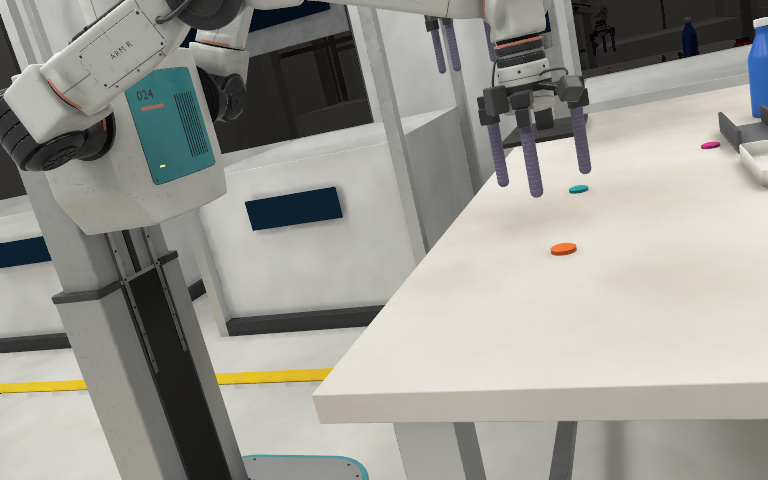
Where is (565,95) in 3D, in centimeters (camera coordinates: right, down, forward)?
(21.8, -17.4, 76.8)

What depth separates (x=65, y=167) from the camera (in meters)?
1.097

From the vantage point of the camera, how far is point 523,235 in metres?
1.025

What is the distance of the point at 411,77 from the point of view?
4308 mm

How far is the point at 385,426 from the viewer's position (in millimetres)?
2196

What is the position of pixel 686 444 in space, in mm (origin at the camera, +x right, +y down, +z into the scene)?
(828, 560, 1751)

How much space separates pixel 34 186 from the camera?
119.9cm

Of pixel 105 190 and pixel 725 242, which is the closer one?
pixel 725 242

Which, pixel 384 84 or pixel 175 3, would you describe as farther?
pixel 384 84

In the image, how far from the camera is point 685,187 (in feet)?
3.530

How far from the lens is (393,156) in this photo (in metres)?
2.792

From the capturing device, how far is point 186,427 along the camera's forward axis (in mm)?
1392

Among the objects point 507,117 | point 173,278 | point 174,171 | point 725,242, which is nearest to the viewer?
point 725,242

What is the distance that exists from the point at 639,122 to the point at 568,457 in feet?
3.120

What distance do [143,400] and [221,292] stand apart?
2.151 meters

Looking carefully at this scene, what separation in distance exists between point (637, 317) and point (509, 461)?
1.329 metres

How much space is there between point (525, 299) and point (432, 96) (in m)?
3.682

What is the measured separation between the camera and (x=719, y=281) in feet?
2.282

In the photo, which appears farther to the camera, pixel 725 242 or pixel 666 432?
pixel 666 432

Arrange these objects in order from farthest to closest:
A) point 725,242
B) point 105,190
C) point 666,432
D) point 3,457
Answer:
1. point 3,457
2. point 666,432
3. point 105,190
4. point 725,242

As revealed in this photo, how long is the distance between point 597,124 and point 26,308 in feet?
11.834

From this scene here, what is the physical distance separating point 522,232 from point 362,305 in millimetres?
2165

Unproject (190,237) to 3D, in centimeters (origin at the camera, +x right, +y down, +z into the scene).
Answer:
(-100.0, -1.3, 330.4)
